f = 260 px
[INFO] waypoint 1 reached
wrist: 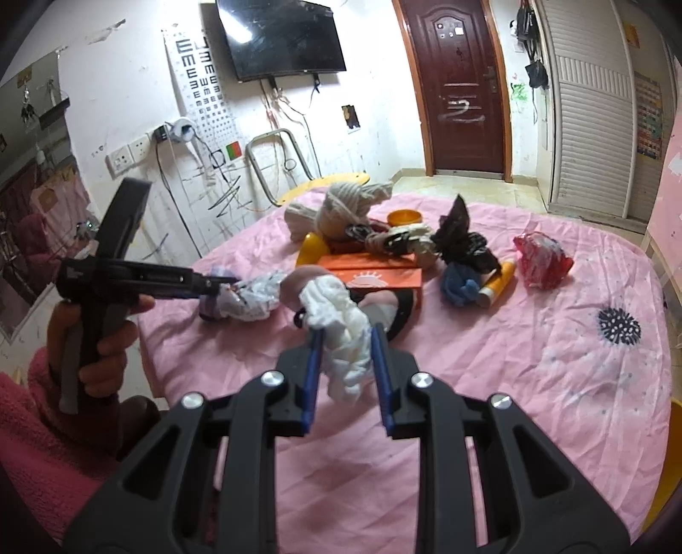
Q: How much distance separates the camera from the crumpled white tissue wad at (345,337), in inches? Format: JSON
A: {"value_in": 4}
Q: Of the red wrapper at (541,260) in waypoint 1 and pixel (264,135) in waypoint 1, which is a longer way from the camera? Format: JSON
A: {"value": "pixel (264,135) in waypoint 1"}
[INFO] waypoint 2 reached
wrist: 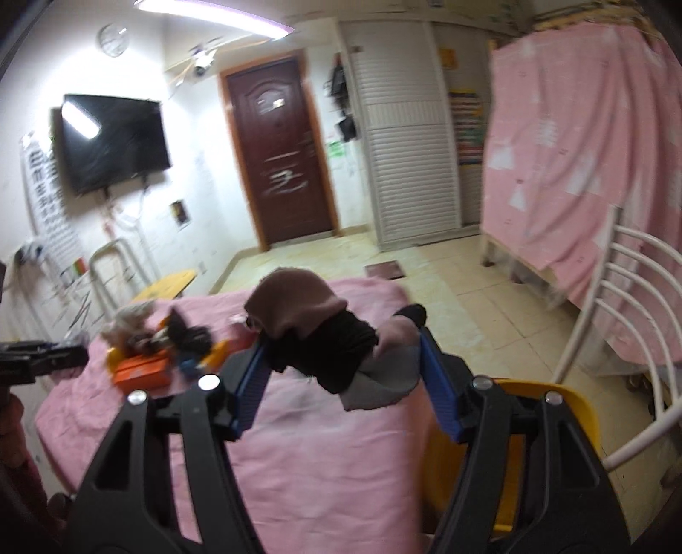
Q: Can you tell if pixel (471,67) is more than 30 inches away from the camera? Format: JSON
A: {"value": true}
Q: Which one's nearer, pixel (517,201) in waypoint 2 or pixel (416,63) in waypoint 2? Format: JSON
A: {"value": "pixel (517,201) in waypoint 2"}
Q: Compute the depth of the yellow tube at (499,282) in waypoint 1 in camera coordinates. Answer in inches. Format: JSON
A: {"value_in": 7}
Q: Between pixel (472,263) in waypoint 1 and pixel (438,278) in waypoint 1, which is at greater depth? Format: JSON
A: {"value": "pixel (438,278) in waypoint 1"}
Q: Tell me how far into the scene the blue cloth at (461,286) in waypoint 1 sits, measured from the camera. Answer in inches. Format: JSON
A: {"value_in": 7}
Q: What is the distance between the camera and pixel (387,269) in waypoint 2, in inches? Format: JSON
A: {"value_in": 76}
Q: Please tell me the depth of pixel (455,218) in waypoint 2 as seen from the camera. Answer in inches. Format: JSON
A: {"value_in": 84}
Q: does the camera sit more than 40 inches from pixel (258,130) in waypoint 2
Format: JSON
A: {"value": true}
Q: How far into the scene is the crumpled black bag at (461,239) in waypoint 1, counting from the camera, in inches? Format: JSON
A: {"value_in": 8}
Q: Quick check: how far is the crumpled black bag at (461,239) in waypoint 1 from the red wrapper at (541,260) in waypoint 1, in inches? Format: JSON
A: {"value_in": 3}
